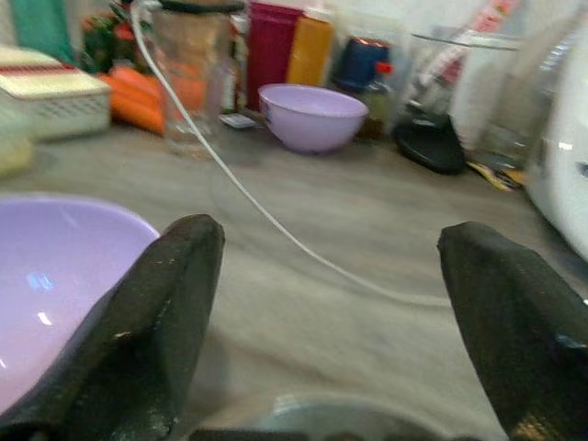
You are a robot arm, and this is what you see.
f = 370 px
**does point (270, 92) sit closer to the lens than point (390, 203) does**
no

**I'd like the distance from the camera to point (537, 243). Report lengths in mm. A rough figure will do.**
350

**Compute the depth of point (514, 231) in camera coordinates. Report lengths in mm. A rough figure will do.**
363

**how far away is point (259, 304) from point (514, 231)
Report lengths in mm. A rough figure will do.**
275

**whats closer to the camera point (152, 152) or point (318, 75)**
point (152, 152)

**Tell me how far into the scene point (259, 304) sits, measured from the camera. Report lengths in mm. A rough figure will do.**
228

